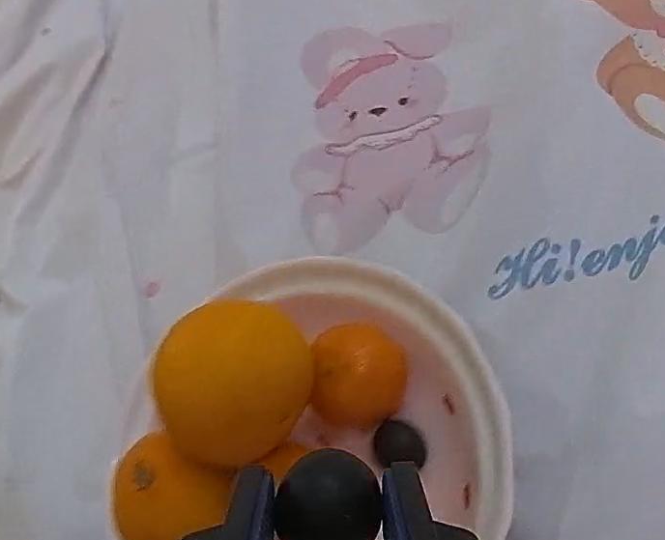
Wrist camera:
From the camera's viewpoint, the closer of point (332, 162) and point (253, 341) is point (253, 341).
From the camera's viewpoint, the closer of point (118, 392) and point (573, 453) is point (573, 453).
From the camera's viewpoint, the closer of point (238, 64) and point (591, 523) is point (591, 523).
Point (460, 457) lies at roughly 21.8 cm from the camera.
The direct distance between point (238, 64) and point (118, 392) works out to 21.8 cm.
